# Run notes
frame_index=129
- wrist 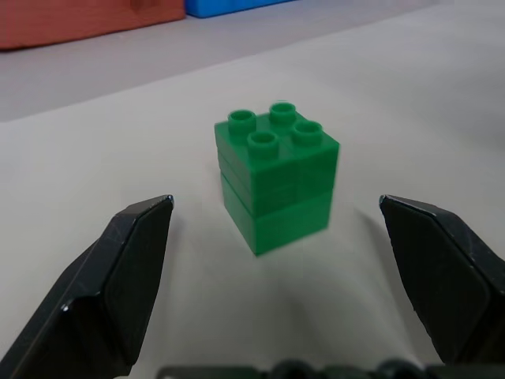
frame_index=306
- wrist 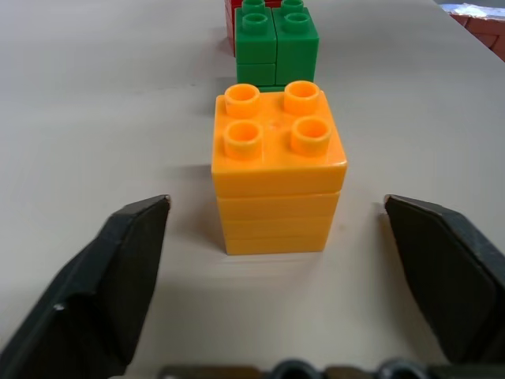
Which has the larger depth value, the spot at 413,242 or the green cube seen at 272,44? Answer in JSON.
{"estimate": "green cube seen at 272,44"}

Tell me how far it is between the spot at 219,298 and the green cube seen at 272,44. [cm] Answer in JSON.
{"estimate_cm": 8.9}

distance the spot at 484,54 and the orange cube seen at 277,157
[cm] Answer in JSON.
{"estimate_cm": 17.5}

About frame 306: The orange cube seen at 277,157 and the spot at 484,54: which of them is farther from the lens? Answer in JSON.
{"estimate": "spot at 484,54"}

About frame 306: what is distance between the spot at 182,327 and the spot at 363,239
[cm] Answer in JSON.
{"estimate_cm": 5.9}

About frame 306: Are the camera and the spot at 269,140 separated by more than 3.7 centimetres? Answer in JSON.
{"estimate": true}

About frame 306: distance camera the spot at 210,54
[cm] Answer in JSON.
{"estimate_cm": 17.6}

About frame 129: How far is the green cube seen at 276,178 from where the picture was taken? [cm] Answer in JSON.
{"estimate_cm": 9.2}

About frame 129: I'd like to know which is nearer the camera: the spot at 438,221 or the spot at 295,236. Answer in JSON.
{"estimate": "spot at 438,221"}

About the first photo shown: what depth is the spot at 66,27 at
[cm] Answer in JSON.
{"estimate_cm": 33.0}

